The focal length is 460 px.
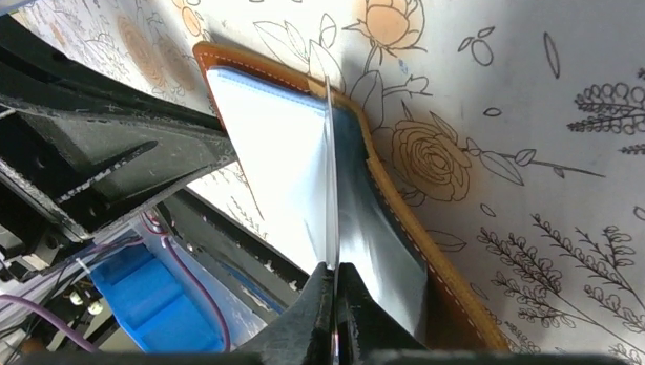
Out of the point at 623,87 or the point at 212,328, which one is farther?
the point at 212,328

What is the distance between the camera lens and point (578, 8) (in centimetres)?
7.5

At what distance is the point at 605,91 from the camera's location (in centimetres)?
7.8

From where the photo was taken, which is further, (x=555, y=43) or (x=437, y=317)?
(x=437, y=317)

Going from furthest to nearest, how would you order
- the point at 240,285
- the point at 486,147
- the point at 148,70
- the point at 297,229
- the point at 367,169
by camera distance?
the point at 240,285
the point at 148,70
the point at 297,229
the point at 367,169
the point at 486,147

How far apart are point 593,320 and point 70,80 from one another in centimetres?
20.4

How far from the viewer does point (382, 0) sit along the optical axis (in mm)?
105

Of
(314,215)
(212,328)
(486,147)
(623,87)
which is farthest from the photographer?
(212,328)

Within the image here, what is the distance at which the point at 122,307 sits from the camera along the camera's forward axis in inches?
31.36

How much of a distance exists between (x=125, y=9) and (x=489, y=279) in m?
0.208

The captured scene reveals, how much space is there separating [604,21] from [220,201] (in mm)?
263

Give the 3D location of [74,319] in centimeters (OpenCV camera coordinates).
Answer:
(-74.4, 41.2, 135.4)

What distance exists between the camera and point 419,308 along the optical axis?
0.148 metres

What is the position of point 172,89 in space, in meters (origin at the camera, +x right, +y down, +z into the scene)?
(-0.079, -0.049, 0.246)

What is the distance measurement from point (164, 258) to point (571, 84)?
2.617 feet

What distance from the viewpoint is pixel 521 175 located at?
10.3 centimetres

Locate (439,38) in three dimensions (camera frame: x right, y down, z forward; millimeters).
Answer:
(25, -31, 99)

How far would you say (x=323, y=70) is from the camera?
0.138 metres

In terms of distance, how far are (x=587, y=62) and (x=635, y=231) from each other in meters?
0.037

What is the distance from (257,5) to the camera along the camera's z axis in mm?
143

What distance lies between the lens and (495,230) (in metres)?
0.120

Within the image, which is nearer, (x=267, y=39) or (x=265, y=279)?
(x=267, y=39)

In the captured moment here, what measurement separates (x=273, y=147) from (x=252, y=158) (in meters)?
0.018
